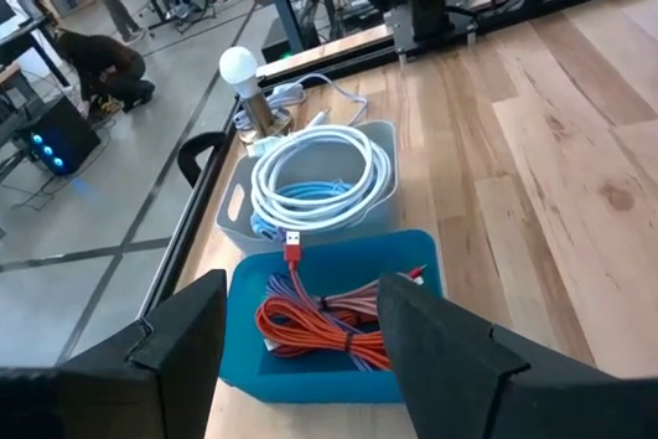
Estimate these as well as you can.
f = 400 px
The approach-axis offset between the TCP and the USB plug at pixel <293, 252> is 24.9 cm.
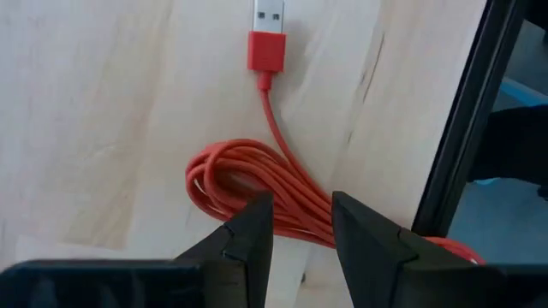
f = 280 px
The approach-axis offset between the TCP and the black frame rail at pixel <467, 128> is 4.8 cm.
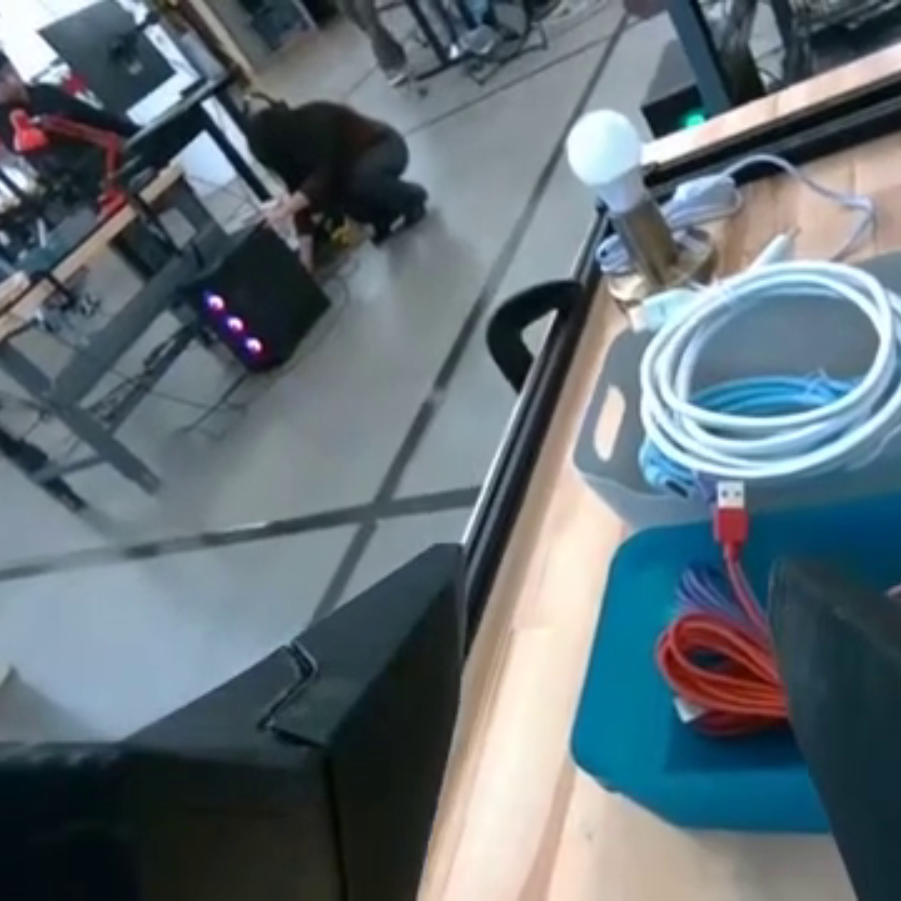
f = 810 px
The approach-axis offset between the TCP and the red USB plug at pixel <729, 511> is 25.0 cm.
